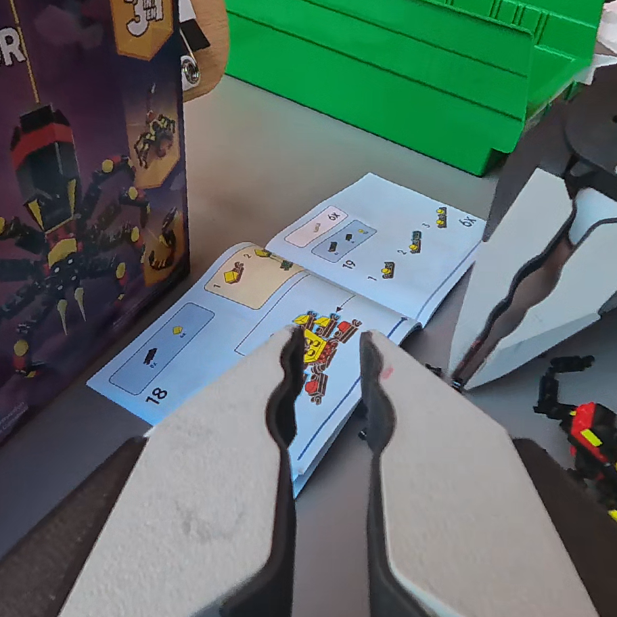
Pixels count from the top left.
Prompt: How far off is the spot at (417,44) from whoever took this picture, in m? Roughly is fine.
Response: 0.41 m

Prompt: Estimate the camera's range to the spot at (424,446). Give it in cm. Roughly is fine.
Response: 9 cm

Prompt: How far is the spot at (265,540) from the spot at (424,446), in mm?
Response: 32 mm

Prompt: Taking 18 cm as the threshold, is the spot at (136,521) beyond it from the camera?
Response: No

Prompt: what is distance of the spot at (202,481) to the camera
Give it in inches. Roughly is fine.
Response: 3 in

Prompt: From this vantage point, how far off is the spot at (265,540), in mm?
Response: 72 mm

